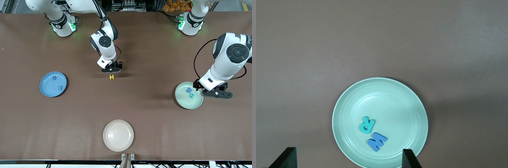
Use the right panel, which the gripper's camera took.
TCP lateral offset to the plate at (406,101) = Right: 10.4 centimeters
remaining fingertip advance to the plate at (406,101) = 21.3 centimeters
